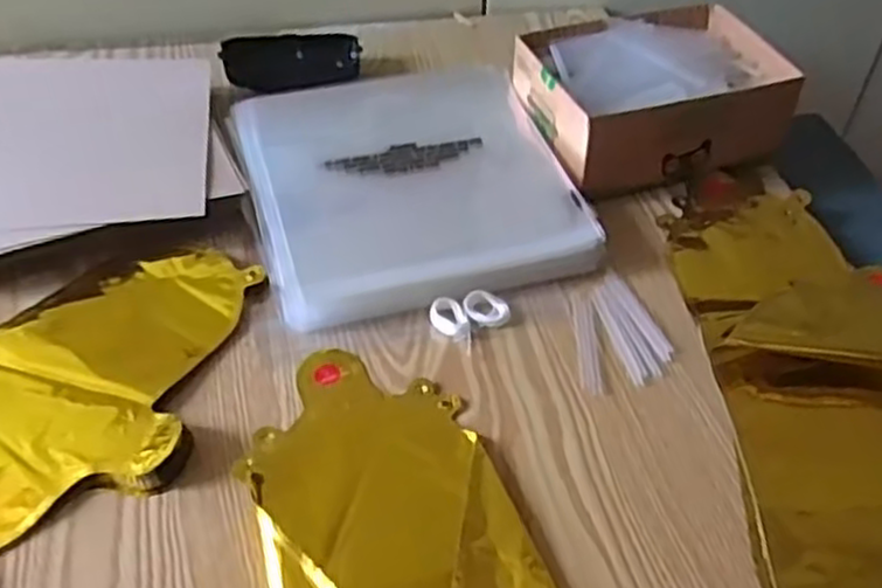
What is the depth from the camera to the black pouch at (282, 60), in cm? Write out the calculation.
Opposite edges: (222, 66), (361, 59)
True size across the line of sight ≈ 11.5 cm
Size in the image = √((361 − 222)² + (66 − 59)²) = 139 px
Focal length ≈ 830 px
Depth = focal length × true size ÷ size in the image = 830 × 11.5 ÷ 139 = 68.7 cm
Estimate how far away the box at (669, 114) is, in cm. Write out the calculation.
Opposite edges: (533, 121), (799, 69)
True size across the line of sight ≈ 20.9 cm
Size in the image = √((799 − 533)² + (121 − 69)²) = 271 px
Depth = focal length × true size ÷ size in the image = 830 × 20.9 ÷ 271 = 64.0 cm
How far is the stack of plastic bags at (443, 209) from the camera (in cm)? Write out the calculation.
Opposite edges: (269, 278), (592, 209)
True size across the line of sight ≈ 23.5 cm
Size in the image = √((592 − 269)² + (278 − 209)²) = 330 px
Depth = focal length × true size ÷ size in the image = 830 × 23.5 ÷ 330 = 59.1 cm
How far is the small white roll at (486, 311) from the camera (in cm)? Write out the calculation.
Opposite edges: (463, 310), (510, 310)
True size across the line of sight ≈ 3.0 cm
Size in the image = 510 − 463 = 47 px
Depth = focal length × true size ÷ size in the image = 830 × 3.0 ÷ 47 = 53.0 cm
